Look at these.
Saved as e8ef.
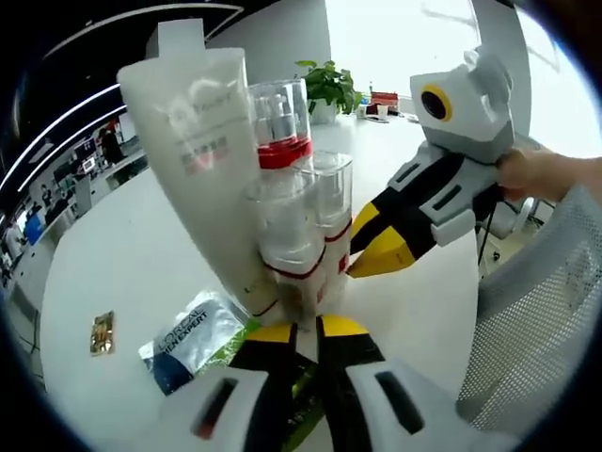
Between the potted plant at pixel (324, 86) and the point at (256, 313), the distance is 0.864 m.
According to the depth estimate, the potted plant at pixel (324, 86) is 0.686 m from the camera.
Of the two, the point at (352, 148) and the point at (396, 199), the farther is the point at (352, 148).
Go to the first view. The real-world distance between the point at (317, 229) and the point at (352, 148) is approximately 0.476 m.
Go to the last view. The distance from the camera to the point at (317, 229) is 0.096 m.
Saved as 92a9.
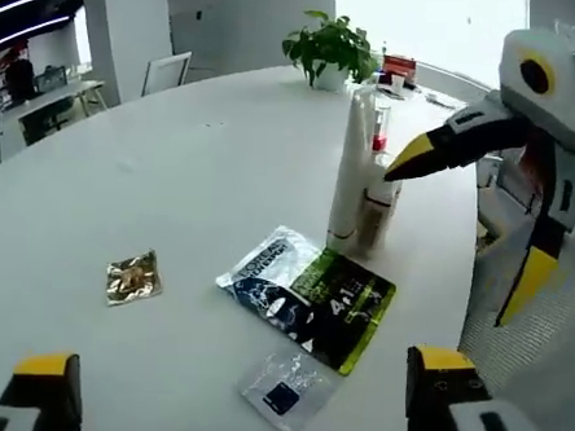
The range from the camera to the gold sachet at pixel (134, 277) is 0.263 m.
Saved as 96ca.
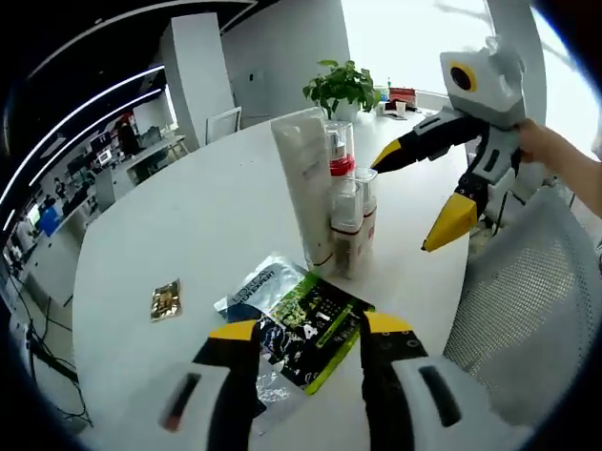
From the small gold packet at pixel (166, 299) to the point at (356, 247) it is 0.281 m.
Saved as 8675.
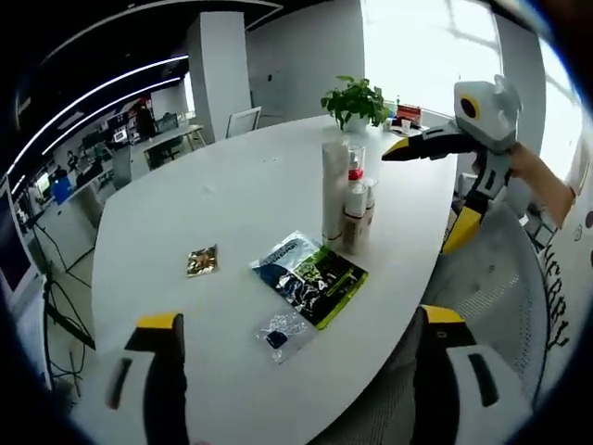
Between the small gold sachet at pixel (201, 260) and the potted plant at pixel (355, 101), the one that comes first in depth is the small gold sachet.
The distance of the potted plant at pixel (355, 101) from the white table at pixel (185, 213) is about 0.923 m.
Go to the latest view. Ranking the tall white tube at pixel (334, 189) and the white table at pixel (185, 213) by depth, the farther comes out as the white table.
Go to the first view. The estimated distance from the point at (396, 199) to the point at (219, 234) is 0.126 m.
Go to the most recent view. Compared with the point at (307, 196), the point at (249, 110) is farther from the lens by 0.722 m.
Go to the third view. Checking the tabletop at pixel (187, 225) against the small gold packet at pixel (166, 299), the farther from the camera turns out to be the tabletop.
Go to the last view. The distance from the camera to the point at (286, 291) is 0.274 m.
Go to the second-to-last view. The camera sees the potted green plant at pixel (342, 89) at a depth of 0.748 m.
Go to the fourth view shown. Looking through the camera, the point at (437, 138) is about 0.182 m away.
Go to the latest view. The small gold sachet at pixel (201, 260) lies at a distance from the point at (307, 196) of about 0.286 m.
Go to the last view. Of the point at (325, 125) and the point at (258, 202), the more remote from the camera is the point at (325, 125).
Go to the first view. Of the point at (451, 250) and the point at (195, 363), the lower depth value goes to the point at (195, 363).
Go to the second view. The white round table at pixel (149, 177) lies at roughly 0.427 m from the camera.
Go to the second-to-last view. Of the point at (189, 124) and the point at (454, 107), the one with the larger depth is the point at (189, 124).
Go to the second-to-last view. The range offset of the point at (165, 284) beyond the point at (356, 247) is 0.070 m.
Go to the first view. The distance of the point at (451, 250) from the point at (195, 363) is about 0.289 m.
